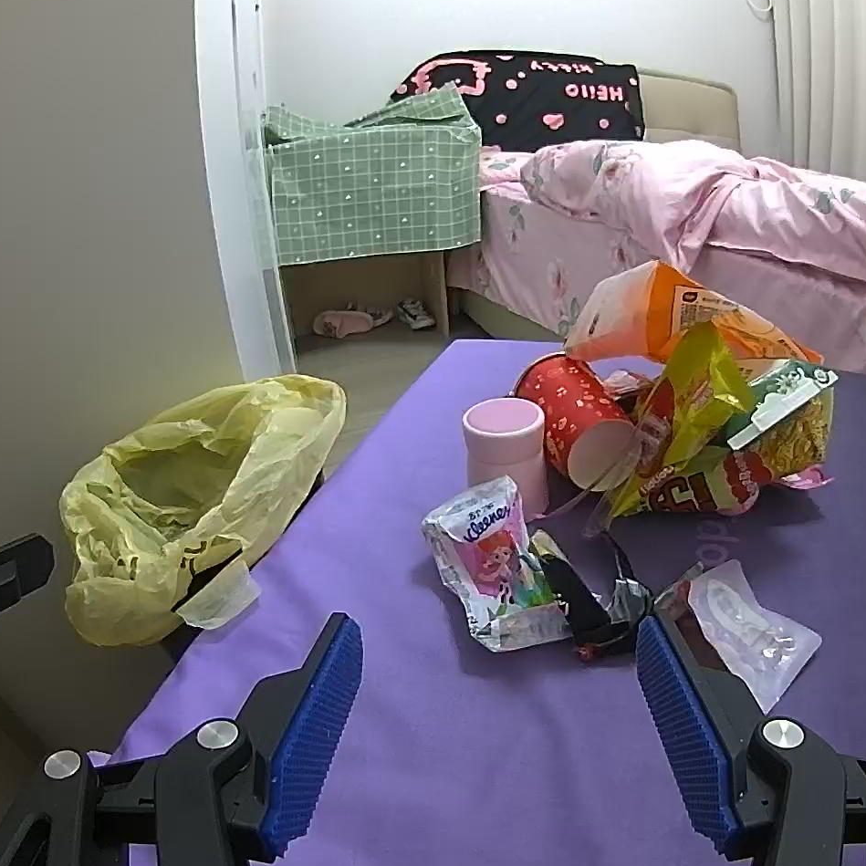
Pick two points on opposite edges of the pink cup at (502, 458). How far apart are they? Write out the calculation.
Actual size ≈ 4.7 cm
Edges: (465, 461), (544, 456)
Size in the image = √((544 − 465)² + (461 − 456)²) = 79 px
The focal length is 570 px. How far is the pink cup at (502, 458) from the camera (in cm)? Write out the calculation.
Distance = focal length × actual size ÷ size in the image = 570 × 4.7 ÷ 79 = 33.9 cm
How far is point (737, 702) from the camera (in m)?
0.085
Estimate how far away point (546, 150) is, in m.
1.162
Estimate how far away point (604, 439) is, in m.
0.328
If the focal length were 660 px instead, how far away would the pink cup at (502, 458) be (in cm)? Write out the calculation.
Distance = focal length × actual size ÷ size in the image = 660 × 4.7 ÷ 79 = 39.3 cm
